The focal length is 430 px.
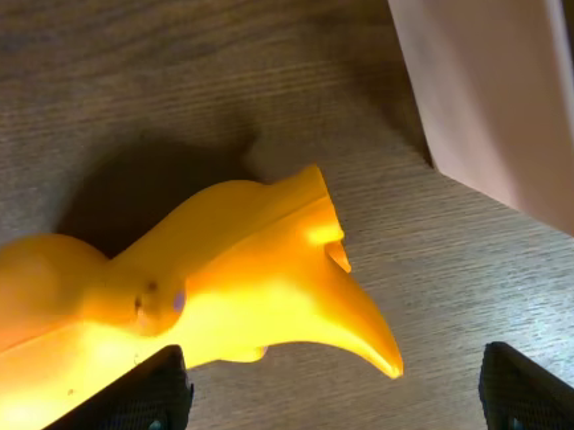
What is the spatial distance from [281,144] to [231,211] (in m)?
0.045

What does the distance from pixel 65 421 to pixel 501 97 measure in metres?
0.111

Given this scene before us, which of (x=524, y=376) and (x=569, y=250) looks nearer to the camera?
(x=524, y=376)

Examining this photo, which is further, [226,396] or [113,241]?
[226,396]

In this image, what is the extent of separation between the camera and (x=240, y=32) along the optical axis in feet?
0.557

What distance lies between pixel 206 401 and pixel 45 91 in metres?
0.152

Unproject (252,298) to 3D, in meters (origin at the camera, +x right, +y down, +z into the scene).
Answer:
(-0.010, 0.026, 0.135)

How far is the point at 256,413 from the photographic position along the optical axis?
214 millimetres

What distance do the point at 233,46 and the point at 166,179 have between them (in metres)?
0.060

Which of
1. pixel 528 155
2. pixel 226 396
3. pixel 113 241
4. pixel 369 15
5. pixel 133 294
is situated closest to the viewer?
pixel 528 155

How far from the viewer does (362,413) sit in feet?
0.704

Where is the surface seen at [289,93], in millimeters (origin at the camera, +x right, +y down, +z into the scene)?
(2, -49, 175)

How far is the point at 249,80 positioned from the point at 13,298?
11.2 centimetres

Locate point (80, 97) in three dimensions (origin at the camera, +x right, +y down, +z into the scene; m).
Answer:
(-0.079, -0.046, 0.177)

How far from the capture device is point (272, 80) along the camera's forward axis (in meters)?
0.174

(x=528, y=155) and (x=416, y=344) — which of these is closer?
(x=528, y=155)

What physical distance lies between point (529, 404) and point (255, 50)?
0.151 metres

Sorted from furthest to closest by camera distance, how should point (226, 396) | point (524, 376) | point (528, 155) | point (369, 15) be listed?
point (226, 396), point (369, 15), point (528, 155), point (524, 376)

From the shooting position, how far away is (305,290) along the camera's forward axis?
0.134m

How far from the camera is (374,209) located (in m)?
0.187

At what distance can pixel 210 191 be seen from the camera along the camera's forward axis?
0.530 feet

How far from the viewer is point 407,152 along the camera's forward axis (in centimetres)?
18.1

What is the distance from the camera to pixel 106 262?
172mm
